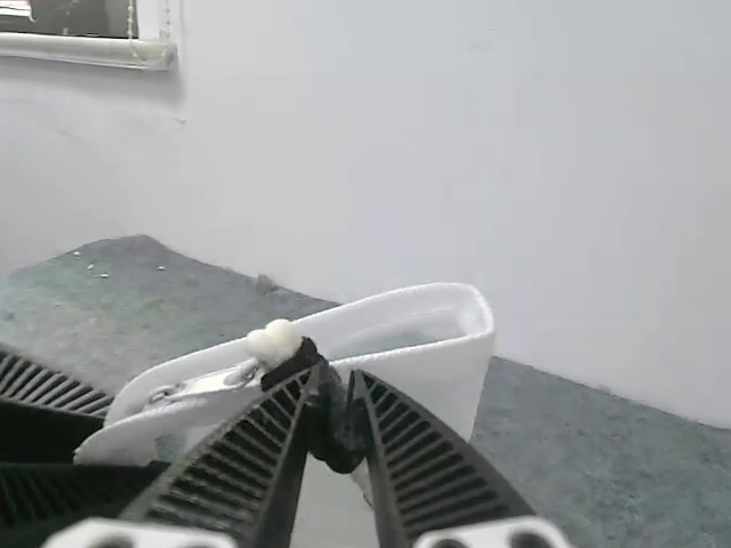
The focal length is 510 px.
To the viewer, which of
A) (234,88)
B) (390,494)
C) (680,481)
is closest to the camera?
(390,494)

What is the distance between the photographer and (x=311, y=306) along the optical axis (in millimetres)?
620

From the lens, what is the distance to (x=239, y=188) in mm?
673

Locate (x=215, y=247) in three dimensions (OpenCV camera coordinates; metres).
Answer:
(-0.230, -0.040, 0.741)

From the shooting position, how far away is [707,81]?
1.315ft

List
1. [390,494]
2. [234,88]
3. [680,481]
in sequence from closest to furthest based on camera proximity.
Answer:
[390,494]
[680,481]
[234,88]

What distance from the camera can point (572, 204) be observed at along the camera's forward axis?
1.568ft

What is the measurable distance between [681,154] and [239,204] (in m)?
0.503

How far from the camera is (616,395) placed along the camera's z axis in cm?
51.2

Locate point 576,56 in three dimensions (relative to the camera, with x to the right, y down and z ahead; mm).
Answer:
(172, -187, 443)

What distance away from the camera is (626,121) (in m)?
0.436

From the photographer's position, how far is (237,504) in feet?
0.285

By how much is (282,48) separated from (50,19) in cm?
46.3

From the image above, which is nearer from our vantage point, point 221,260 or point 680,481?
point 680,481

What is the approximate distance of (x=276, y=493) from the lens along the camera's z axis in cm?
9.3

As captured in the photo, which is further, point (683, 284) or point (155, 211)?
point (155, 211)

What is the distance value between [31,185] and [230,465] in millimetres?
1044

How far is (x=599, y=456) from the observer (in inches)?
17.12

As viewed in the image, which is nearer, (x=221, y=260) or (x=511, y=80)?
(x=511, y=80)

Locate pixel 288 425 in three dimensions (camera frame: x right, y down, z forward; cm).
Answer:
(-1.9, 3.3, 11.2)

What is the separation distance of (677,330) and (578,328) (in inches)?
3.32

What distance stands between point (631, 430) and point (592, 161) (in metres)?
0.243

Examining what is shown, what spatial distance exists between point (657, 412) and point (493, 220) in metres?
0.238
